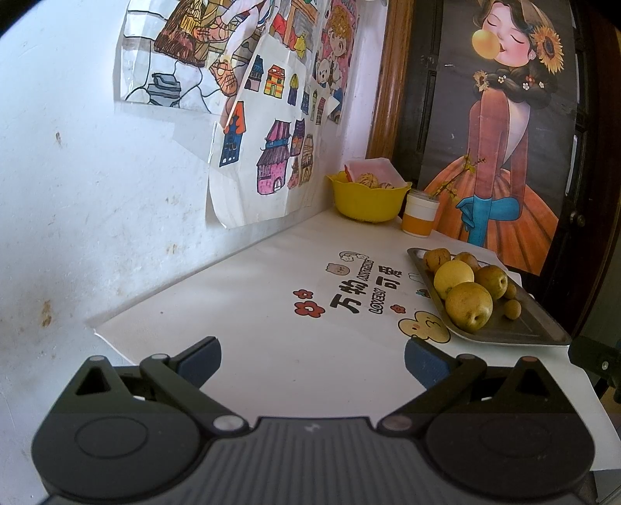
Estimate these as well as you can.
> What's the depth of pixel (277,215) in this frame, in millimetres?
Roughly 449 mm
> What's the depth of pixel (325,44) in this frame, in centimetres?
Roughly 44.5 cm
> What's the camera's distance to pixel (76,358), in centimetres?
Roughly 17.0 cm
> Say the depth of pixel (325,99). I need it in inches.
Roughly 20.8 in
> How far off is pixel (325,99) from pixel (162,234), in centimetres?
Roughly 45.6 cm
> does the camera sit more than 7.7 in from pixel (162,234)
Yes
